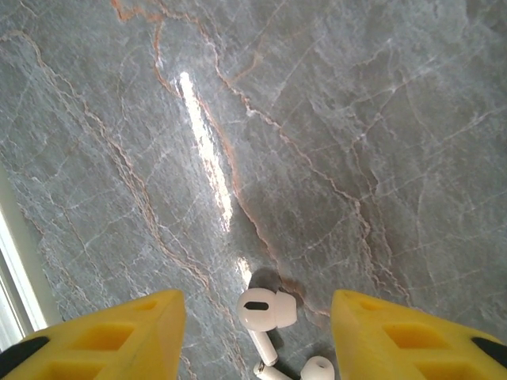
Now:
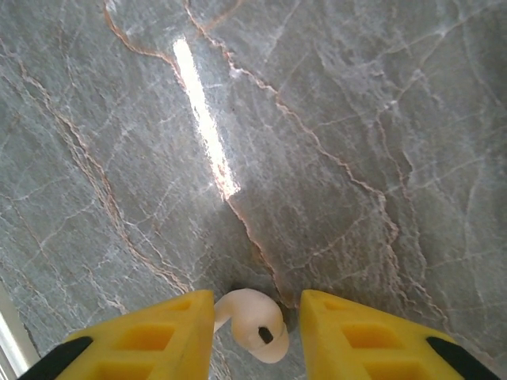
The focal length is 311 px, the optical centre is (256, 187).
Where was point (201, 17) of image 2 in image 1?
[226, 73]
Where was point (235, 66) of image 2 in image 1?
[250, 108]
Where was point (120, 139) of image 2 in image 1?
[159, 160]
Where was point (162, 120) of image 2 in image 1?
[193, 146]
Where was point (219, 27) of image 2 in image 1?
[239, 81]
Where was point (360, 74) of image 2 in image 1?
[339, 115]
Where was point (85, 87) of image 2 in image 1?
[134, 120]
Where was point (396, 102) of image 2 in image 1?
[364, 135]
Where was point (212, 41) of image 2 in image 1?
[234, 90]
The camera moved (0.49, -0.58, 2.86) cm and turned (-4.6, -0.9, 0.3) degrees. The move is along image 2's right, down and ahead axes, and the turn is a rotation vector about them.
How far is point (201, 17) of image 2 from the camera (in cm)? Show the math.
Match in image 1: (226, 73)
Lens distortion: small
With the camera's turn undone = (226, 73) rotated by (4.6, 0.9, -0.3) degrees = (229, 44)
Shift in x = 229 - 201 = 28 px
Pixels from centre = 229 - 256 = -27 px
Depth = (focal length * move right - pixels from centre * move ahead) / shift = (311 * 0.49 - (-27) * 2.86) / 28 = (152.39 - (-77.22)) / 28 = 229.61 / 28 = 8.2 cm
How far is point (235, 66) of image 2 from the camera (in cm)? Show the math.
Match in image 1: (250, 108)
Lens distortion: small
With the camera's turn undone = (250, 108) rotated by (4.6, 0.9, -0.3) degrees = (254, 81)
Shift in x = 254 - 235 = 19 px
Pixels from centre = 254 - 256 = -2 px
Depth = (focal length * move right - pixels from centre * move ahead) / shift = (311 * 0.49 - (-2) * 2.86) / 19 = (152.39 - (-5.72)) / 19 = 158.11 / 19 = 8.3 cm
